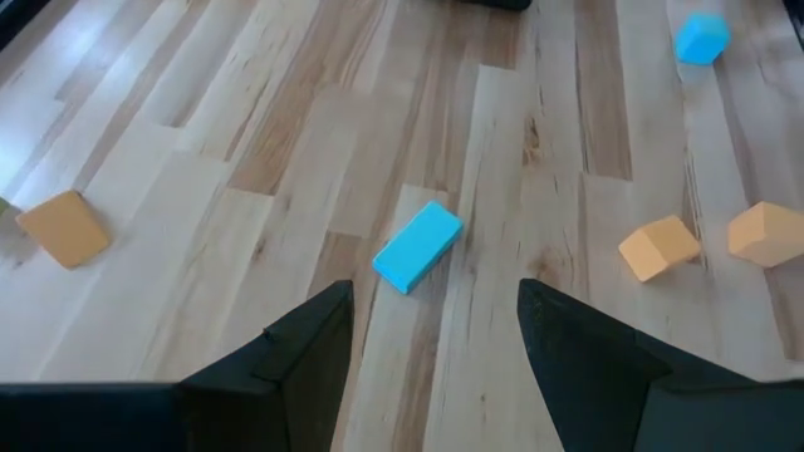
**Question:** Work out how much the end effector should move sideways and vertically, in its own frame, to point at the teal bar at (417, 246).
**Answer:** You'd move 2 millimeters left and 45 millimeters down.

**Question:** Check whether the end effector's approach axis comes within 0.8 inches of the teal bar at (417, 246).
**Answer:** no

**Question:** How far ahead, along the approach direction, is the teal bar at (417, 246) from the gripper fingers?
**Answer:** Estimated 148 millimeters.

